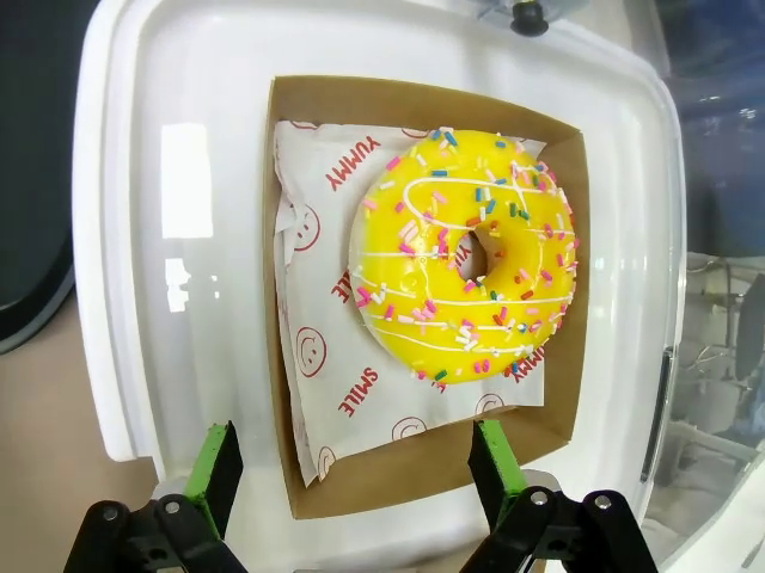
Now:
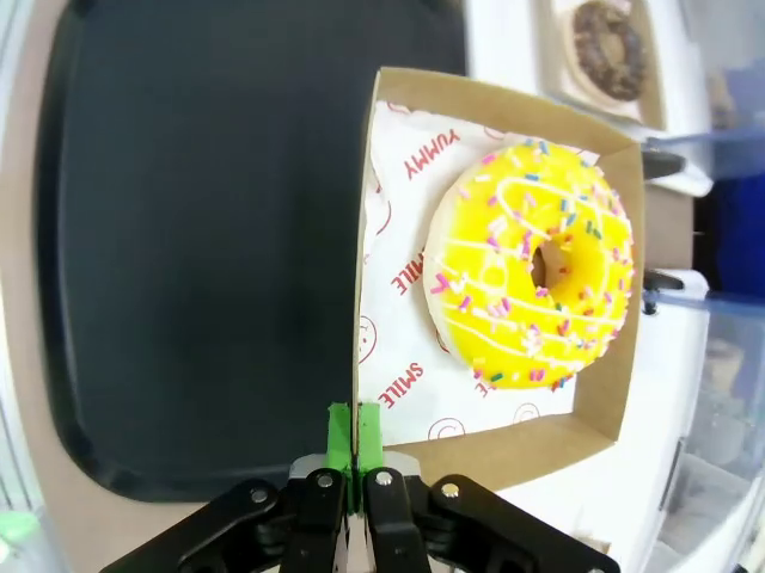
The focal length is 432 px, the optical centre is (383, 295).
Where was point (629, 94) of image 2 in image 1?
out of view
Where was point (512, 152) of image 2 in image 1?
moved
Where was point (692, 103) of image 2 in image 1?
out of view
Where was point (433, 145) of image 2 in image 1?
moved
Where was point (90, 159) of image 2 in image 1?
out of view
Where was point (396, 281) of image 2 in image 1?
moved
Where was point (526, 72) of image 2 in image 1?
out of view
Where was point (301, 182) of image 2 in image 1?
out of view
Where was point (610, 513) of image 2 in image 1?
hidden
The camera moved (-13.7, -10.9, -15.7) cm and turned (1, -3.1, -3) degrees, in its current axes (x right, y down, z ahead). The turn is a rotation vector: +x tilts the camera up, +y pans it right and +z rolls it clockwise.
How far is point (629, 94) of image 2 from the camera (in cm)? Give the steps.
Same point in image 1: out of view, so can't triangulate
Estimated depth ≈ 28.9 cm
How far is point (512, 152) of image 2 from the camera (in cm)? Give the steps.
Same point in image 1: it moved, so can't triangulate
Estimated depth ≈ 13.0 cm
